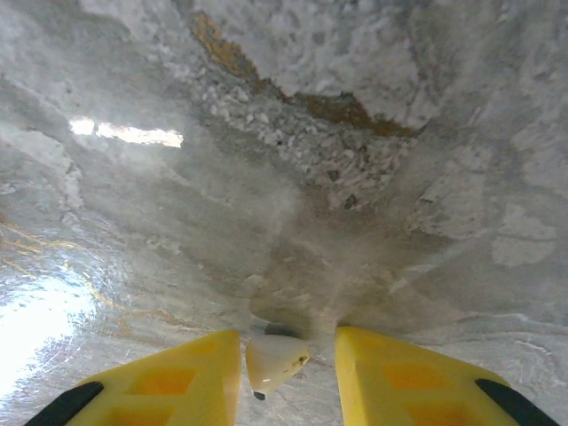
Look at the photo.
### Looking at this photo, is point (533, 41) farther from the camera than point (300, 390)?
nope

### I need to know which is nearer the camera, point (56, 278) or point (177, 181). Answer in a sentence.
When point (56, 278) and point (177, 181) are compared by distance to the camera, the closer is point (177, 181).

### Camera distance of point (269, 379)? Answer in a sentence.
Point (269, 379) is at a depth of 0.088m.

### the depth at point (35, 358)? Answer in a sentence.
The distance between the lens and point (35, 358) is 0.120m.

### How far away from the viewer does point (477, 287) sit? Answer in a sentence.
The camera is separated from point (477, 287) by 0.076m.

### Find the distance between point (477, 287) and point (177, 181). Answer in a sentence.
Measured point to point, point (477, 287) and point (177, 181) are 0.067m apart.

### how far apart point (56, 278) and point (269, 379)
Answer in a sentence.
The direct distance between point (56, 278) and point (269, 379) works out to 0.060m.

